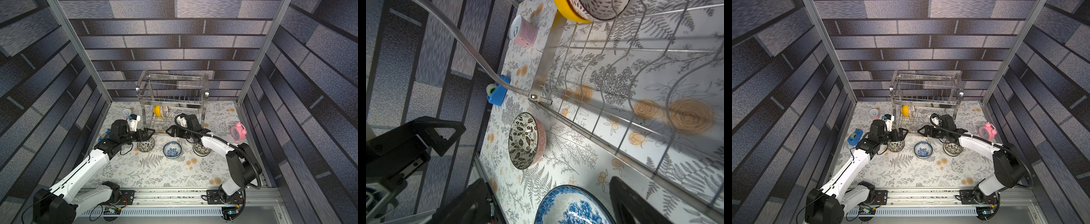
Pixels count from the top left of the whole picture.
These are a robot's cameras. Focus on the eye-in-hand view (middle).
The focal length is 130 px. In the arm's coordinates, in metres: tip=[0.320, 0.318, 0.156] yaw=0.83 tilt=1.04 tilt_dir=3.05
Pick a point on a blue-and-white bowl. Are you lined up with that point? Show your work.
Blue-and-white bowl: pixel (573, 205)
Where the gripper would land, going straight down: (614, 170)
Offset right in the picture ≈ -0.054 m
Offset up in the picture ≈ -0.049 m
Picture right, in the arm's axes = (cos(yaw), sin(yaw)) = (cos(0.83), sin(0.83)) = (0.675, 0.738)
Picture up, in the arm's axes = (-sin(yaw), cos(yaw)) = (-0.738, 0.675)
Move = offset right × picture right + offset up × picture up = -0.054 × (0.675, 0.738) + (-0.049) × (-0.738, 0.675) = (0.000, -0.073) m
New position = tip + move = (0.320, 0.318) + (0.000, -0.073) = (0.320, 0.245) m
Distance to move = √(0.000² + (-0.073)²) = 0.073 m
Lined up (within 0.02 m)? 0.073 ≥ 0.02, so no
